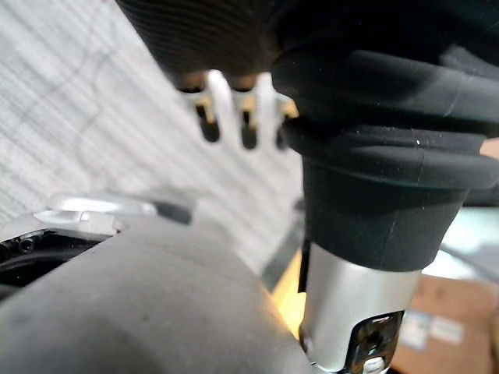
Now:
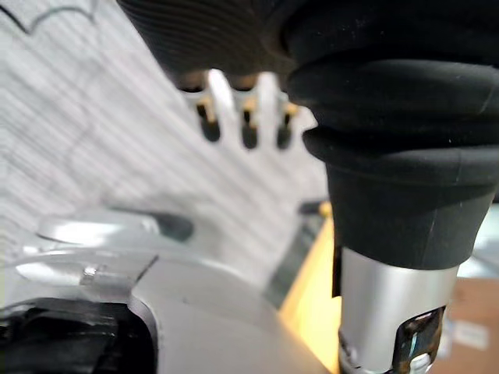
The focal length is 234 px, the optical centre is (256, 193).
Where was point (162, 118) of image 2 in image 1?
[166, 111]
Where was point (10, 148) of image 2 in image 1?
[20, 133]
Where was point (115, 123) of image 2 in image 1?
[121, 114]
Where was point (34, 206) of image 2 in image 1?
[42, 189]
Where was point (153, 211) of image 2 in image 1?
[154, 200]
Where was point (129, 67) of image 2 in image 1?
[136, 60]
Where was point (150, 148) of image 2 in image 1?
[153, 139]
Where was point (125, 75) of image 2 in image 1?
[131, 67]
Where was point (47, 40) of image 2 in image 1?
[58, 31]
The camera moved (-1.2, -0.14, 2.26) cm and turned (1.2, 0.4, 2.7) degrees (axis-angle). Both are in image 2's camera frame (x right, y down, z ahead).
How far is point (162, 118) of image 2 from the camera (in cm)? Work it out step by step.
Match in image 1: (166, 111)
Lens distortion: small
Without the rotation = (166, 111) rotated by (-1.2, -0.4, -2.7) degrees = (161, 121)
Parallax in y = 121 − 118 = 3 px, too small to triangulate
Depth ≈ 56.6 cm
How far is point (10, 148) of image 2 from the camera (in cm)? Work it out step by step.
Match in image 1: (20, 133)
Lens distortion: small
Without the rotation = (20, 133) rotated by (-1.2, -0.4, -2.7) degrees = (15, 149)
Parallax in x = 15 − 10 = 5 px, too small to triangulate
Depth ≈ 42.6 cm
